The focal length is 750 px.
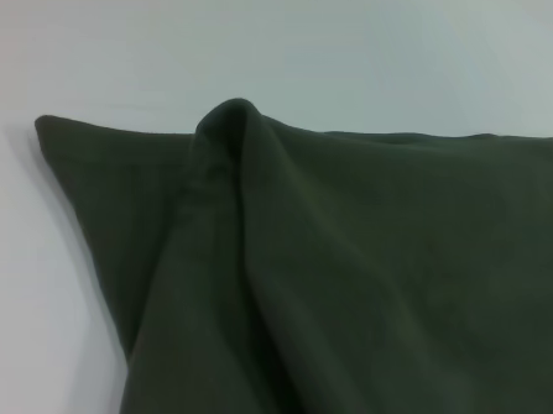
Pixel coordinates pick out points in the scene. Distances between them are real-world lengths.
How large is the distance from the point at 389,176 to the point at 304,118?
0.052 meters

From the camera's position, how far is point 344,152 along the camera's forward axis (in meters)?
0.343

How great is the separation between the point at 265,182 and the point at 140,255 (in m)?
0.060

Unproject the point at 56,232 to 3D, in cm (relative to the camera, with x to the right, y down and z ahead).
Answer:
(-7.5, 0.9, 25.7)

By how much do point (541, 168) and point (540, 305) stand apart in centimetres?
11.7

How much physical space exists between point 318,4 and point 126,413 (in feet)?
1.067

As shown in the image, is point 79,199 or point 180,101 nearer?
point 79,199

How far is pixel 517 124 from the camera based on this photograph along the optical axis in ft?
1.459

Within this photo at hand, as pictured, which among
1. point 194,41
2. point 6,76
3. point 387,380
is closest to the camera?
point 387,380

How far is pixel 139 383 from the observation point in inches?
8.56

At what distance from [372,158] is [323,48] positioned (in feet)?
0.348

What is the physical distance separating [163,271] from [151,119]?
94mm

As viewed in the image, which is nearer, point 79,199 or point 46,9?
point 79,199

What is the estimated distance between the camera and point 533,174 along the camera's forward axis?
1.314 feet

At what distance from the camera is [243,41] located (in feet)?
1.317

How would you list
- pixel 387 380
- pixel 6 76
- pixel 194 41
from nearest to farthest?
pixel 387 380 → pixel 6 76 → pixel 194 41

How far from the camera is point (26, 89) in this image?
30.9 centimetres

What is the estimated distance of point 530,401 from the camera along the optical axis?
0.270m

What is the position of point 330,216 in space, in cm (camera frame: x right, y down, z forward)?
(2.2, 0.4, 30.5)

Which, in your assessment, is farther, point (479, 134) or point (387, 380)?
point (479, 134)

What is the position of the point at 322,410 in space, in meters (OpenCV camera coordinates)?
(0.014, 0.062, 0.227)

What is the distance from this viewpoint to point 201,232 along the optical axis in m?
0.269

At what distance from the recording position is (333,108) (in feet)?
1.261
